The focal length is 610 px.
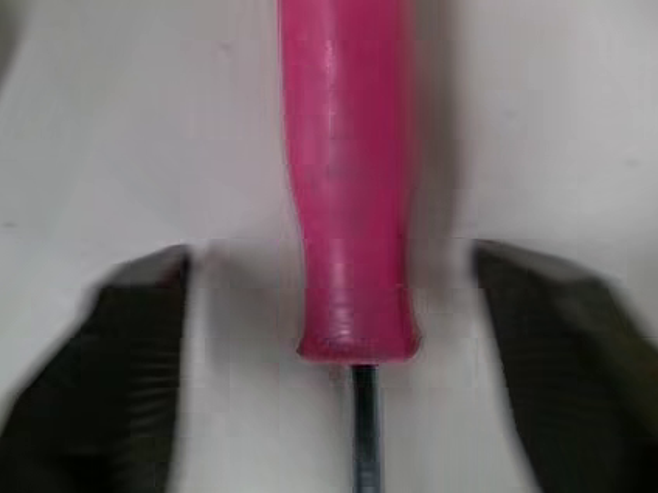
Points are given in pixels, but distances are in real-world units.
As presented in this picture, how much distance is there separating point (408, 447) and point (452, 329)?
2.0 cm

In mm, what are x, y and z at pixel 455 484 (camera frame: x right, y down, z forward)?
(20, 38, 100)

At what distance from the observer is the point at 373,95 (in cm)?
9.0

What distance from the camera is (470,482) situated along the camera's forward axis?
0.326ft

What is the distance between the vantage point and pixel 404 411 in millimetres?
100

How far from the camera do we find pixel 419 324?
0.100 m

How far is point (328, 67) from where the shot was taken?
0.290ft

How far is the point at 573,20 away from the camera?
9.6cm

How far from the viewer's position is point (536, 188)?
97 mm

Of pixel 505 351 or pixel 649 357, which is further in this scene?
pixel 505 351

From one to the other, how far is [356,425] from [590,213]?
50mm

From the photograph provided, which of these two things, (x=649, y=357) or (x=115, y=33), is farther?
(x=115, y=33)

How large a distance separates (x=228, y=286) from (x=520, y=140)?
0.172 ft

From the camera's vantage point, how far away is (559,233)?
9.8 centimetres

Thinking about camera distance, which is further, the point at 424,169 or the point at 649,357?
the point at 424,169

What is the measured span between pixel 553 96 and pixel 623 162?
15 millimetres

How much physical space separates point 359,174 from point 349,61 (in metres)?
0.017

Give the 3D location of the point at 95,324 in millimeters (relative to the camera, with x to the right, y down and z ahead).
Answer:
(-31, 10, 79)

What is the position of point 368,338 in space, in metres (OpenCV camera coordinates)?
(0.005, 0.013, 0.088)

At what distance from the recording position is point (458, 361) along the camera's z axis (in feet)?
0.326
